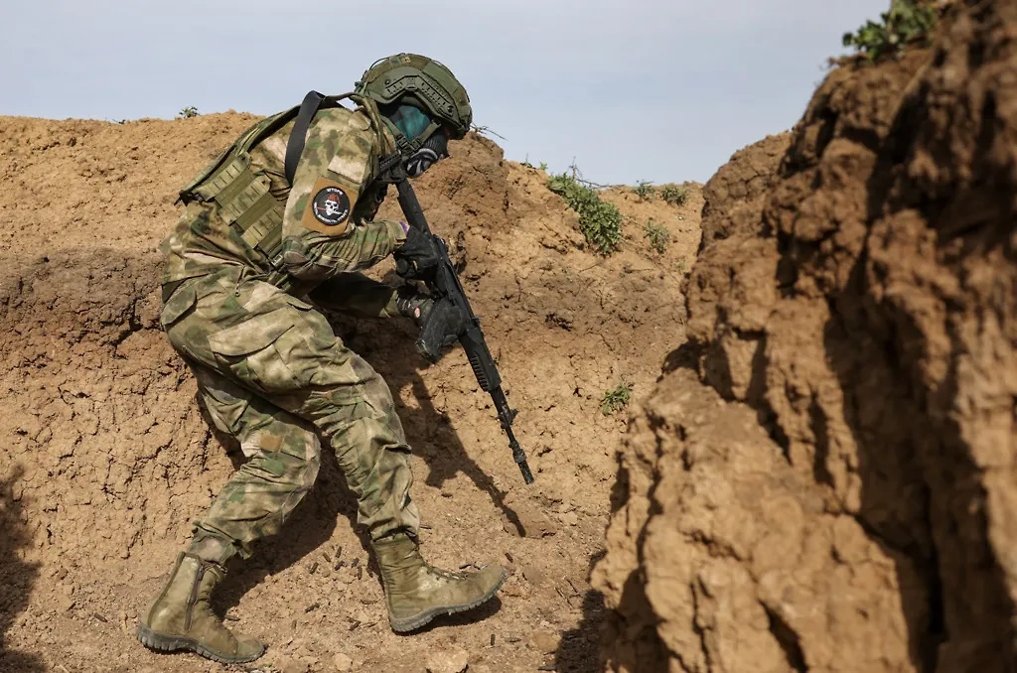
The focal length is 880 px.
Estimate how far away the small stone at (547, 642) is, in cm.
429.7
